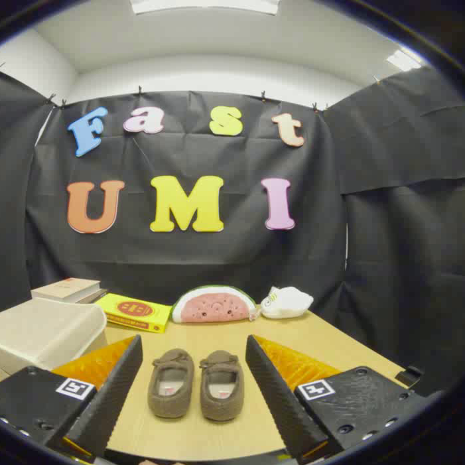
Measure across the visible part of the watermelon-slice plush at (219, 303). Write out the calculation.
Real size: about 28.8 cm
Edge pixels: (174, 305), (254, 302)
Size in the image = sqrt((254 - 174)^2 + (305 - 302)^2) = 80 px
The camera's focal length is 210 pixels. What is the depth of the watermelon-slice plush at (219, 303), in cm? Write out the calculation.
Depth = focal length * real size / size in the image = 210 * 28.8 / 80 = 75.6 cm
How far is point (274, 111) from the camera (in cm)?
107.2
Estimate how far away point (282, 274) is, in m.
1.081
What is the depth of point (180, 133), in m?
1.041
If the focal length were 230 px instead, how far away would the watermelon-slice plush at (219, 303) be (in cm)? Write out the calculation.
Depth = focal length * real size / size in the image = 230 * 28.8 / 80 = 82.8 cm
